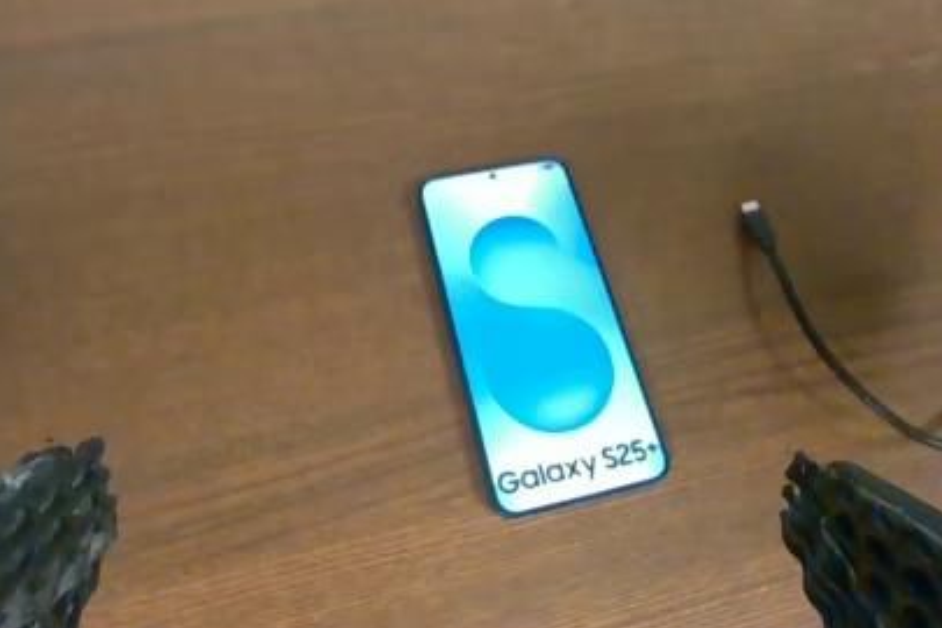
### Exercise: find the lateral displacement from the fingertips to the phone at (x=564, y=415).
0.042 m to the right

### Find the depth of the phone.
0.317 m

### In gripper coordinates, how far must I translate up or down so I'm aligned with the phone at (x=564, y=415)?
0.138 m down

